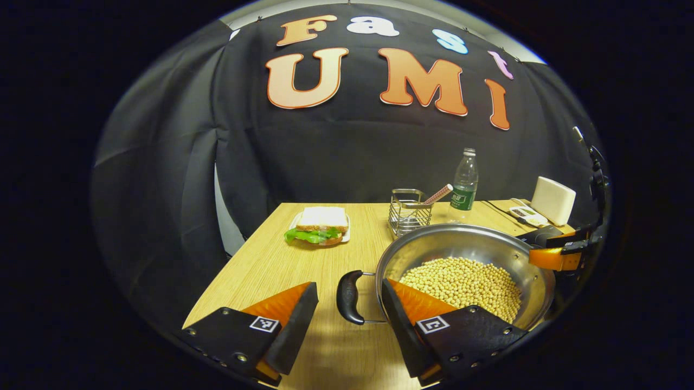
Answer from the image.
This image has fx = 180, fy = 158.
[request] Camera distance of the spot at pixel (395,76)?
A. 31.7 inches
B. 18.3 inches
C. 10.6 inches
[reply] B
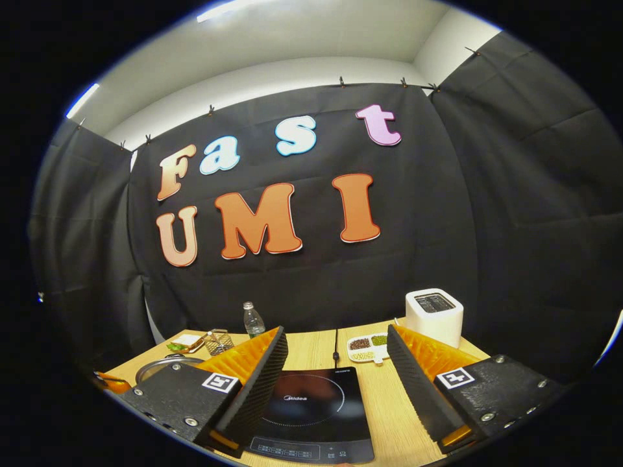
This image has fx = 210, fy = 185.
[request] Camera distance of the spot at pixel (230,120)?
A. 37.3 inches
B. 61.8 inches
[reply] A
